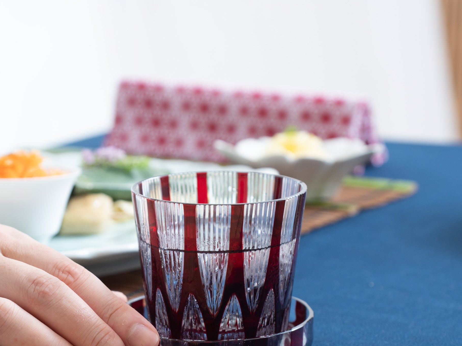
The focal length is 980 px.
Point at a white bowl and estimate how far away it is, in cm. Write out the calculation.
Pixel: (305, 167)
Opposite edges: (213, 145), (381, 152)
Span in the image = √((381 - 213)² + (152 - 145)²) = 168 px
True span ≈ 12.5 cm
Depth = focal length × true span / span in the image = 980 × 12.5 / 168 = 72.9 cm
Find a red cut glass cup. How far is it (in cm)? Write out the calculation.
Pixel: (219, 252)
Opposite edges: (208, 339), (228, 170)
Span in the image = √((228 - 208)² + (339 - 170)²) = 170 px
True span ≈ 7.6 cm
Depth = focal length × true span / span in the image = 980 × 7.6 / 170 = 43.8 cm
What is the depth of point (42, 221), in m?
0.550
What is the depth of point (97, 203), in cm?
58.1
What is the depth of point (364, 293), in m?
0.541
